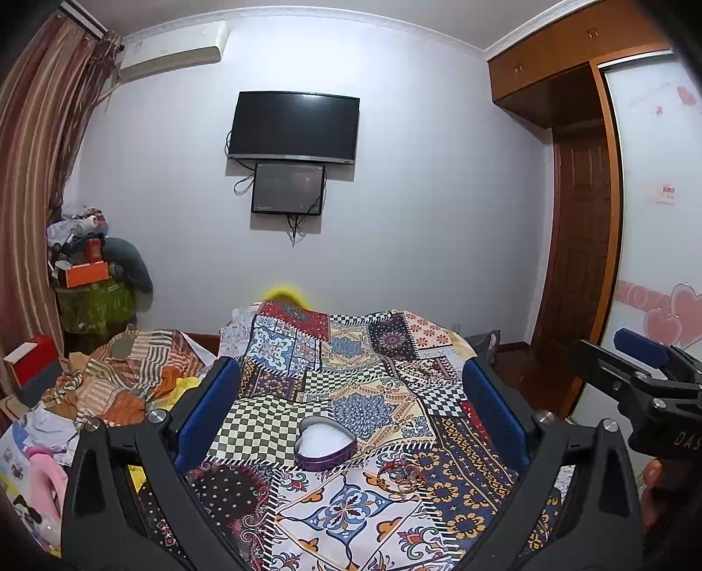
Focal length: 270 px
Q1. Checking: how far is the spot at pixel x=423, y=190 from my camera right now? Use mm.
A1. 1594 millimeters.

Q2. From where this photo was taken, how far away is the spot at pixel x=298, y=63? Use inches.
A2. 49.7 inches.

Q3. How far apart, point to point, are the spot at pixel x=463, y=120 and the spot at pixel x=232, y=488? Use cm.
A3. 214.1 centimeters.

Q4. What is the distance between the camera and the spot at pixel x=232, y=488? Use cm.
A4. 26.7 centimeters.

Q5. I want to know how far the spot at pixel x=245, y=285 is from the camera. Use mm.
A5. 1519 millimeters.

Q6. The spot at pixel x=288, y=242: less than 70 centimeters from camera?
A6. Nope.

